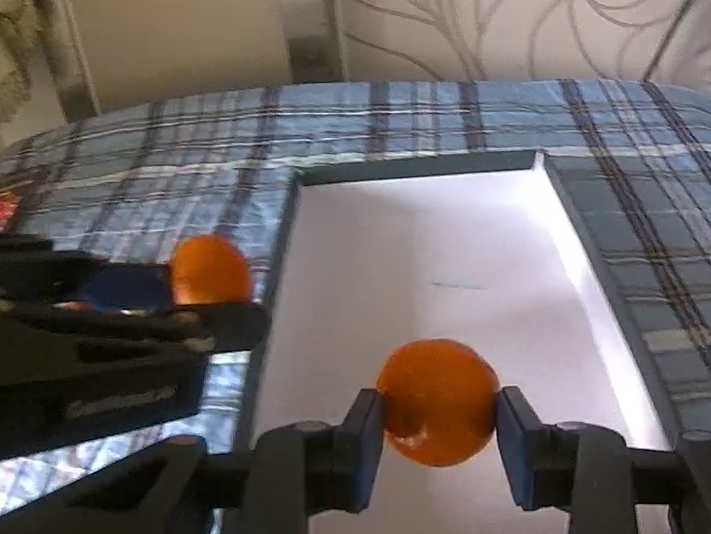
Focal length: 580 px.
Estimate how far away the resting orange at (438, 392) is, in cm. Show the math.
Actual span ≈ 3.3 cm
Opposite edges: (438, 339), (438, 466)
Span in pixels = 466 - 339 = 127 px
Distance from the camera = focal length × actual span / span in pixels = 580 × 3.3 / 127 = 15.1 cm
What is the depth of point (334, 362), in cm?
30.4
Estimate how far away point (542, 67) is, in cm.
70.8
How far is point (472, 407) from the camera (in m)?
0.138
